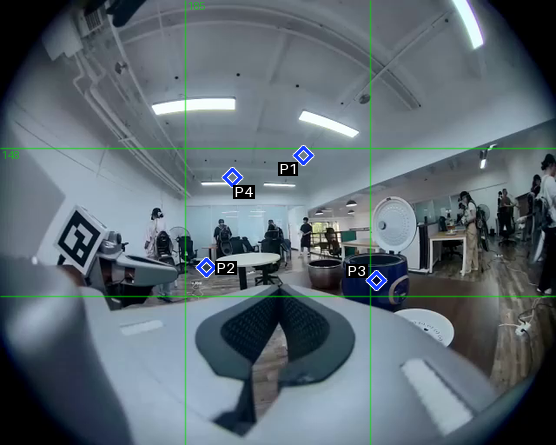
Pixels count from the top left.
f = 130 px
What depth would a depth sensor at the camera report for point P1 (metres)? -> 4.20 m
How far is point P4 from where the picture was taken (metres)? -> 5.28 m
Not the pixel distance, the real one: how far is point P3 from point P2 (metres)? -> 4.90 m
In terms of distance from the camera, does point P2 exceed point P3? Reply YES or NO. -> YES
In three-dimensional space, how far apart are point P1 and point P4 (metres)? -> 3.06 m
